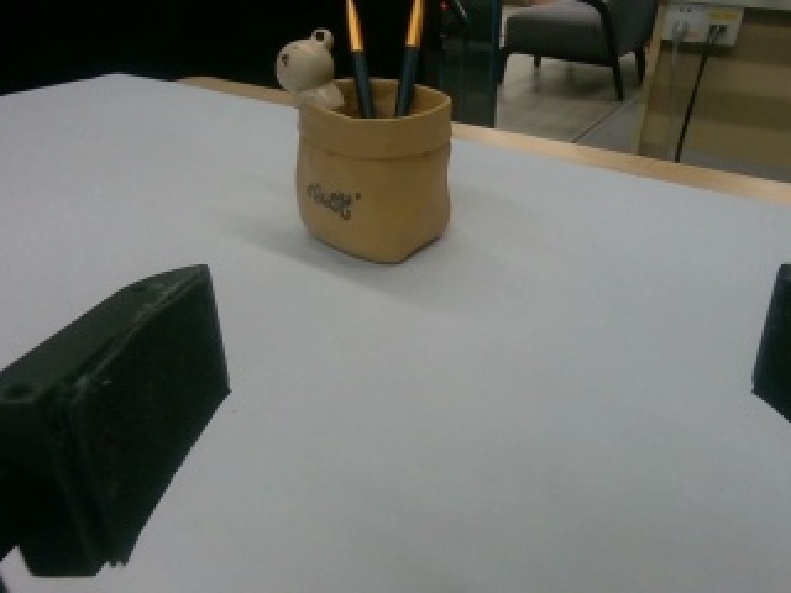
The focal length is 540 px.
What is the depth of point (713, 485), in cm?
17.1
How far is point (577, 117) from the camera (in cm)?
292.6
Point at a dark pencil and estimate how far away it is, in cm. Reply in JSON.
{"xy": [367, 95], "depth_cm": 28.7}
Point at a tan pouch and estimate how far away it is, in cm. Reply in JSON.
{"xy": [369, 161], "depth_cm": 25.1}
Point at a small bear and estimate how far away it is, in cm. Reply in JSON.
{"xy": [305, 67], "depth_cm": 25.0}
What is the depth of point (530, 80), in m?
3.654
